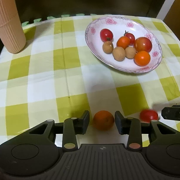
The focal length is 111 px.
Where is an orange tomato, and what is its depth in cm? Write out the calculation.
Location: (104, 120)
Opposite edges: (103, 110), (103, 131)
Span in the image = 131 - 110 = 21 px
Actual span ≈ 3.0 cm
Distance = focal length · actual span / span in the image = 111 · 3.0 / 21 = 15.9 cm
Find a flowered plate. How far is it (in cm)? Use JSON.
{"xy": [156, 61], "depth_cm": 21.4}
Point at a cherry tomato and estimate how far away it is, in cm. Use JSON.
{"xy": [148, 115], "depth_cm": 16.9}
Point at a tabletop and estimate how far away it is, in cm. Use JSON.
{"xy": [44, 80], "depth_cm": 18.7}
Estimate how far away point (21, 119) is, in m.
0.15
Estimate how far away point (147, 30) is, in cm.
25.3
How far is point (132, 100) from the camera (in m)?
0.20
